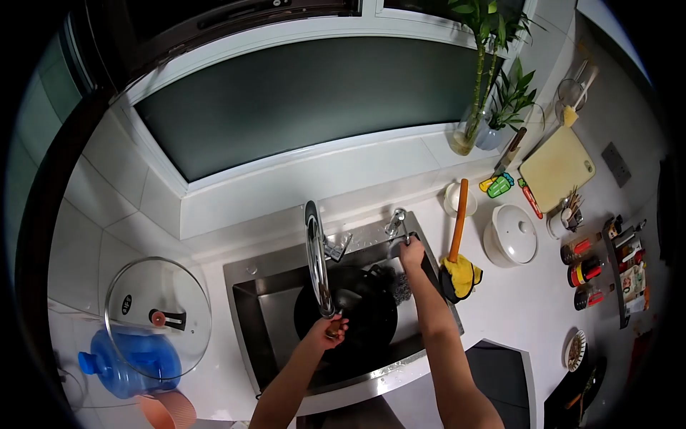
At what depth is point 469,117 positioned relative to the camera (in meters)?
0.566

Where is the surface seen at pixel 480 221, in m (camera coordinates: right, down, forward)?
(0.516, 0.038, 0.683)

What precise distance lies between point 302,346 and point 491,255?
0.632 meters

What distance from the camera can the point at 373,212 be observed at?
69.7 cm

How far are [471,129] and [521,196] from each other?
1.557ft

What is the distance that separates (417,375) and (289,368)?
1.261 feet

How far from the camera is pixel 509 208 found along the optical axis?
562mm

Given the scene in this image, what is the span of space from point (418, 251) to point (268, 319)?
1.845 feet

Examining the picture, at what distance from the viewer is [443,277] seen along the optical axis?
0.591 m

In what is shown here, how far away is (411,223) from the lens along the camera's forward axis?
2.271 ft

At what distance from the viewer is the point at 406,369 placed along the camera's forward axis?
0.479 meters

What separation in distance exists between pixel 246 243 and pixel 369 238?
0.371 metres

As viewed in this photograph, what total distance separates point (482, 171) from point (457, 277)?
481 mm

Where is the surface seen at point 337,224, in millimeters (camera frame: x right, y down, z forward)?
(-3, 41, 675)

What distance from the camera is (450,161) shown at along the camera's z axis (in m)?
0.630

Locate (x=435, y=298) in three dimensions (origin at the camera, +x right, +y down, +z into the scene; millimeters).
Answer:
(213, 190, 422)

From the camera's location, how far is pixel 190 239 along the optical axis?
53.0 cm

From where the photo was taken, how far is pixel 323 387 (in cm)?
44.2
